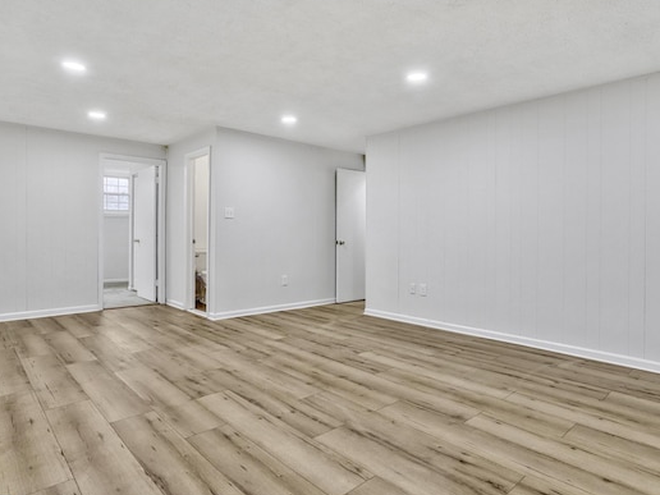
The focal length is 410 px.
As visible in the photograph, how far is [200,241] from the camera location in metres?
6.19

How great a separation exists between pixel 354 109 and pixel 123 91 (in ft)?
7.09

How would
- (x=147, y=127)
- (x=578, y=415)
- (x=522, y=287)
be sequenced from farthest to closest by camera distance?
(x=147, y=127) → (x=522, y=287) → (x=578, y=415)

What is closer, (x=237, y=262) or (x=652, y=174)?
(x=652, y=174)

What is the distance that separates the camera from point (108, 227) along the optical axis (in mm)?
8590

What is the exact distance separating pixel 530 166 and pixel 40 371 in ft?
14.5

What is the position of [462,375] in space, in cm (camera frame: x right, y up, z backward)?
(98, -94, -301)

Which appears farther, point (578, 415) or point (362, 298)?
point (362, 298)

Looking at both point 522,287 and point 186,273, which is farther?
point 186,273

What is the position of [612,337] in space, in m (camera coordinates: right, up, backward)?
(2.31, -0.73, -3.33)

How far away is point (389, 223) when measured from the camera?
5078mm

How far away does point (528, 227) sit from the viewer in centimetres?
383

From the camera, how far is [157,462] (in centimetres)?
183

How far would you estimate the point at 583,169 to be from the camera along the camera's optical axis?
11.4 feet

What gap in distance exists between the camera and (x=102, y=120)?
4656mm

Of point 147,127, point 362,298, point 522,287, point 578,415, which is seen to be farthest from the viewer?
point 362,298

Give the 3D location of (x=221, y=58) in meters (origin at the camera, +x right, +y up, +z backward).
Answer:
(-0.79, 1.38, -3.02)

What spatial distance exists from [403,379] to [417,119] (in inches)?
113

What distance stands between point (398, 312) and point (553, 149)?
243 cm

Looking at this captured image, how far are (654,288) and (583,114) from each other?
1524 mm

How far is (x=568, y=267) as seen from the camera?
3.57m

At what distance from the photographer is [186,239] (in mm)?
5491

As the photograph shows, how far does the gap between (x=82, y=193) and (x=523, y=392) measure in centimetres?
542
